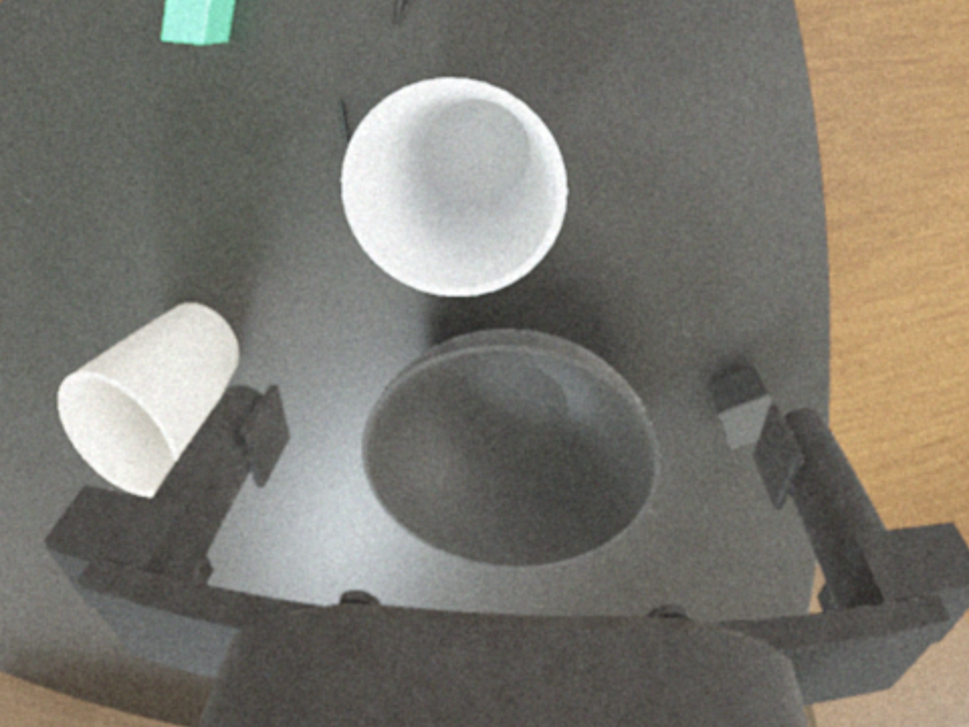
| the driver bit lateral offset relative to the gripper (cm) | left: 9.9 |
| the bowl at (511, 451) distance from fingertips (cm) | 27.2 |
| the block at (198, 17) lateral side relative to the gripper | left |
| gripper lateral delta to the cup at (453, 186) (cm) | left: 4.1 |
| forward distance from fingertips along the gripper's pointing direction to the cup at (162, 380) (cm) | 12.8 |
